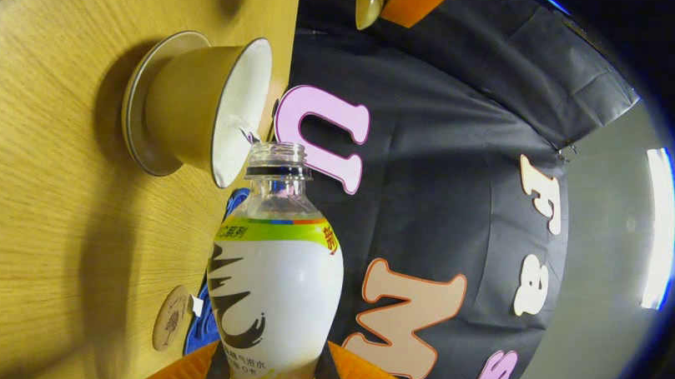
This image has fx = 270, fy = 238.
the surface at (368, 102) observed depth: 71.4 centimeters
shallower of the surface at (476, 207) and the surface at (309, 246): the surface at (309, 246)
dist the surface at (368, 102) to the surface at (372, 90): 5.1 centimeters
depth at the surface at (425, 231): 70.8 centimeters
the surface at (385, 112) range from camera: 72.1 centimeters
